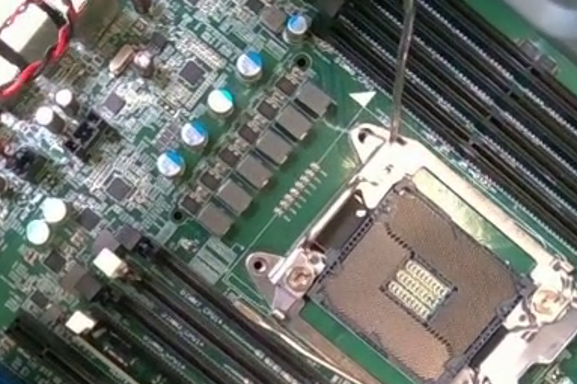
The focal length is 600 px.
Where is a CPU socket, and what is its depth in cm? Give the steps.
Location: (430, 286)
Edge pixels: (352, 233), (483, 342)
Span in pixels = sqrt((483 - 352)**2 + (342 - 233)**2) = 170 px
Actual span ~ 5.9 cm
Depth = focal length * actual span / span in pixels = 600 * 5.9 / 170 = 20.8 cm
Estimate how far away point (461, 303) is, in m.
0.20
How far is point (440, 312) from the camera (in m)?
0.20
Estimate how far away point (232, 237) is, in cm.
20.6
